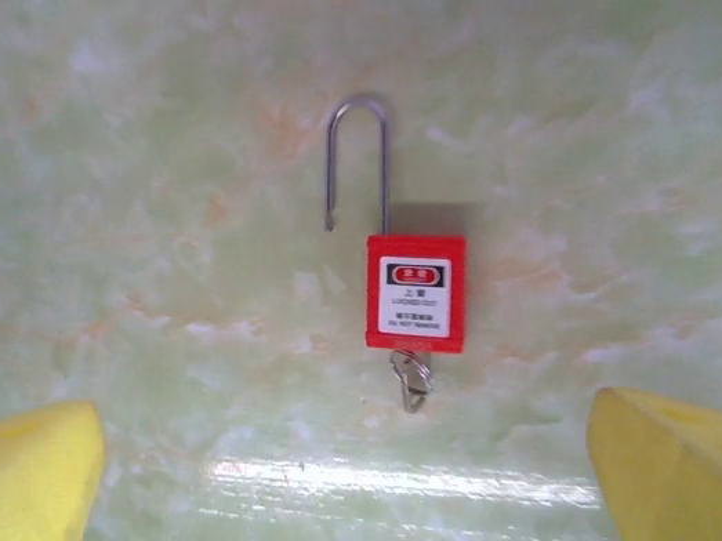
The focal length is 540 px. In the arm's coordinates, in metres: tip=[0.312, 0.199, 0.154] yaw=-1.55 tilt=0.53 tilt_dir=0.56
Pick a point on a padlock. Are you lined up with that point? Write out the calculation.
Padlock: pixel (416, 291)
Going straight down, the gripper lands at: (433, 308)
Gap right in the image ~ -0.007 m
Gap up in the image ~ 0.007 m
Image right, in the arm's axes = (cos(yaw), sin(yaw)) = (cos(-1.55), sin(-1.55)) = (0.021, -1.000)
Image up, in the arm's axes = (-sin(yaw), cos(yaw)) = (1.000, 0.021)
Move = gap right * image right + gap up * image up = -0.007 * (0.021, -1.000) + 0.007 * (1.000, 0.021) = (0.007, 0.007) m
Goal = tip + move = (0.312, 0.199) + (0.007, 0.007) = (0.319, 0.206) m
Length of the move = sqrt(0.007**2 + 0.007**2) = 0.010 m
Lined up (within 0.02 m)? 0.010 < 0.02, so yes
